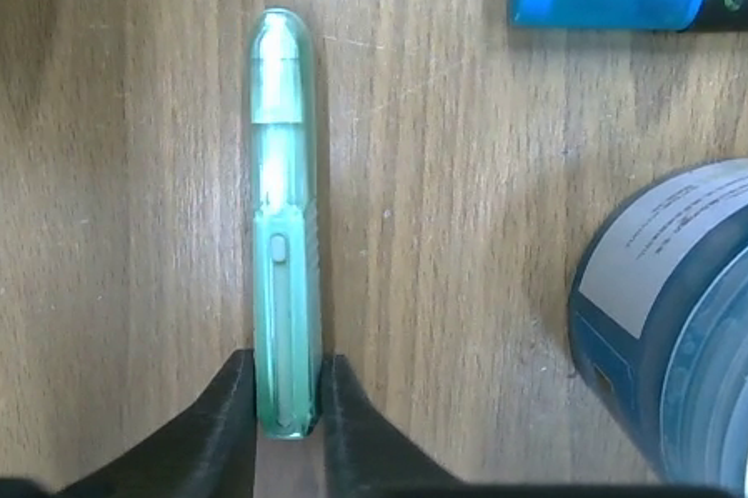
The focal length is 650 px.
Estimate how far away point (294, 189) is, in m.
0.125
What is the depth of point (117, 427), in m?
0.164
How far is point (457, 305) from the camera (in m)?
0.148
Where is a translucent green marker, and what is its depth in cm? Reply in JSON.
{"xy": [289, 353], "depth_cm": 12.6}
